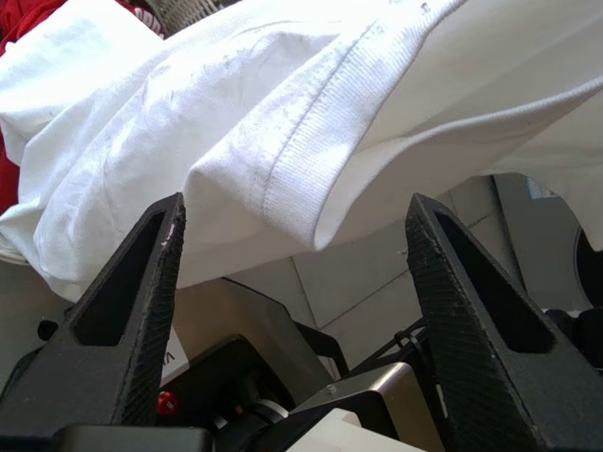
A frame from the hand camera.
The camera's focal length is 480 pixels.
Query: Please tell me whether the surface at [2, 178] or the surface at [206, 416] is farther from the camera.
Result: surface at [206, 416]
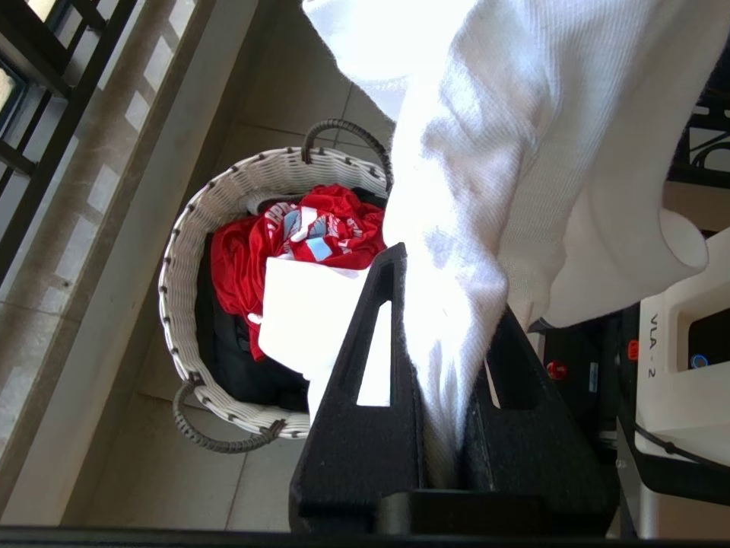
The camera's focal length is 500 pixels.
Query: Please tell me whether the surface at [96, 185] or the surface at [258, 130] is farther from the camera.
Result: surface at [258, 130]
